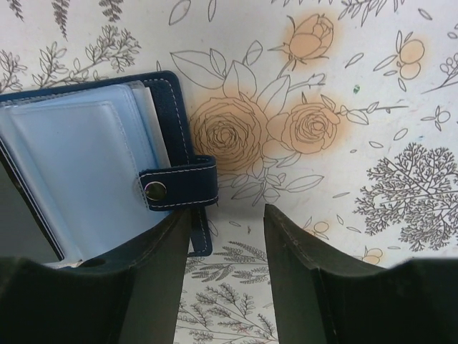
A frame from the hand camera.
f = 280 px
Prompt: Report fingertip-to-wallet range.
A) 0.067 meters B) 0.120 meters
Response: A

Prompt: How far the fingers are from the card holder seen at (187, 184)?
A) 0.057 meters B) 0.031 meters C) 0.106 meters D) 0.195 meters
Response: B

